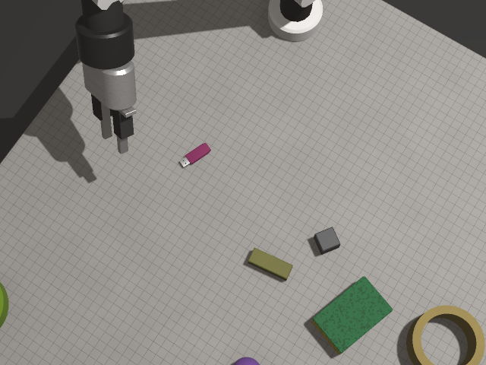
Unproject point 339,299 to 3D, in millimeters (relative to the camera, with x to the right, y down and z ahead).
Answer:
(136, 165, 1185)

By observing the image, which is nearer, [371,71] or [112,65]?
[112,65]

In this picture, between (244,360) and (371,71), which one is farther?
(371,71)

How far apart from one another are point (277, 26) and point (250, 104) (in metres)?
0.129

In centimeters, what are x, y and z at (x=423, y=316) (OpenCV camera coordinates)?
(25.0, 18.6, 116.3)

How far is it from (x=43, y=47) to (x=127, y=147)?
111.9 cm

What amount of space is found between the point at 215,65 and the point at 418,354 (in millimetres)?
536

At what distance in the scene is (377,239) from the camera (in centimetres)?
124.3

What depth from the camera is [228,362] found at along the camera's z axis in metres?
1.194

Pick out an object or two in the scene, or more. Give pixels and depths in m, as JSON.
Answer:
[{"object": "cube", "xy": [326, 240], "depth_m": 1.214}, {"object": "sponge", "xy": [351, 315], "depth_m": 1.179}]

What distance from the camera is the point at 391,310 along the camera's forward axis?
1.181 meters

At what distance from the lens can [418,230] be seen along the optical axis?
1.246 metres

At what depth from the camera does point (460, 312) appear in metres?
1.164

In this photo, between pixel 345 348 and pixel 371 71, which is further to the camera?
pixel 371 71

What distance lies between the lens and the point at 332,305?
3.882 ft

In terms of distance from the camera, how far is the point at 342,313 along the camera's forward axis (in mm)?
1180

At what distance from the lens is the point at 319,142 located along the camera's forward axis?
1.285m

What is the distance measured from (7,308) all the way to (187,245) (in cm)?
27.4
